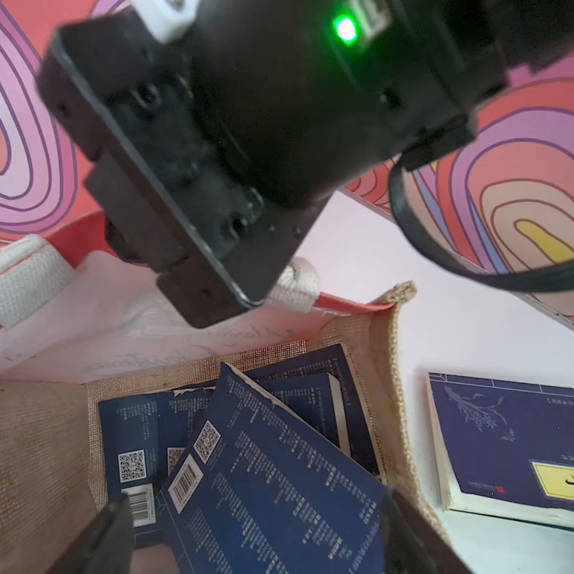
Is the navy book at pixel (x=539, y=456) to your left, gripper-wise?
no

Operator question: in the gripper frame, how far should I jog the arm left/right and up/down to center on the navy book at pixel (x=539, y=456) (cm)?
right: 27.1 / down: 18.6

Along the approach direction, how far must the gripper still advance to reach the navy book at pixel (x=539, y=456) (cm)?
18.6

